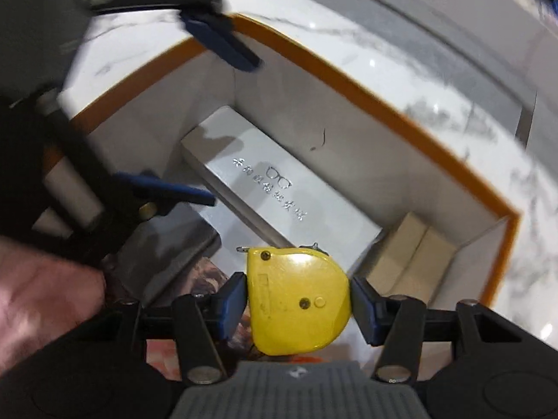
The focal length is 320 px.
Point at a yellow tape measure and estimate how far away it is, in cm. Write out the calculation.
Position in the image: (297, 297)
Endpoints: (248, 304), (349, 289)
Size in the image = √((349 − 248)² + (304 − 289)²) = 102 px
Real size ≈ 4.1 cm
Distance from the camera = focal length × real size ÷ size in the image = 320 × 4.1 ÷ 102 = 12.9 cm
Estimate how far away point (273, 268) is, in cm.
12.3
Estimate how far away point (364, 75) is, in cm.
38.0
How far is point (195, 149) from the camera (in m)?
0.24
